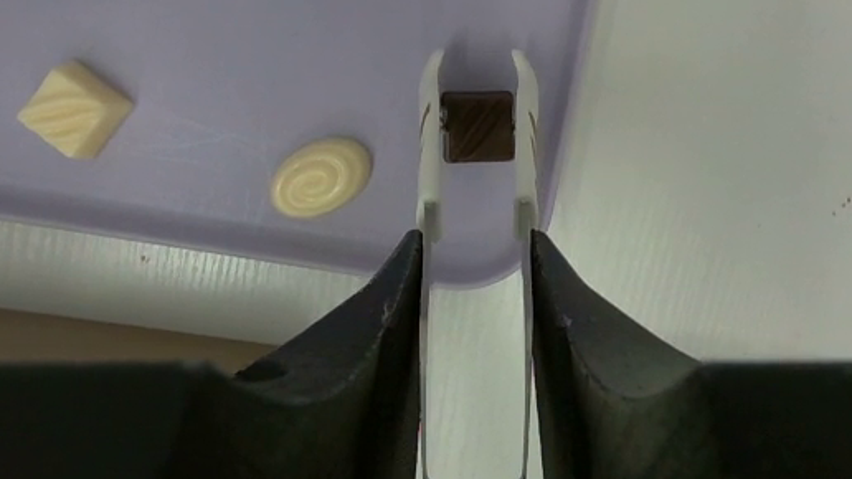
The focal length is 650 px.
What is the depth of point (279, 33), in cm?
23.9
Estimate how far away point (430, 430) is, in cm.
26.6
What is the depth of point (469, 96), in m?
0.232
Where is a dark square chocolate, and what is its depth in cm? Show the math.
Location: (478, 126)
Edges: (443, 127), (514, 127)
Size in the image = 514 - 443 = 71 px
Actual size ~ 2.5 cm
Distance = focal length * actual size / size in the image = 650 * 2.5 / 71 = 22.9 cm
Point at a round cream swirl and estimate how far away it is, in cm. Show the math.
Location: (321, 175)
Edges: (275, 207), (365, 147)
Size in the image = sqrt((365 - 275)**2 + (207 - 147)**2) = 108 px
Actual size ~ 4.0 cm
Distance = focal length * actual size / size in the image = 650 * 4.0 / 108 = 24.1 cm
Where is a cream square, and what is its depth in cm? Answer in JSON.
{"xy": [73, 109], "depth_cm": 22.2}
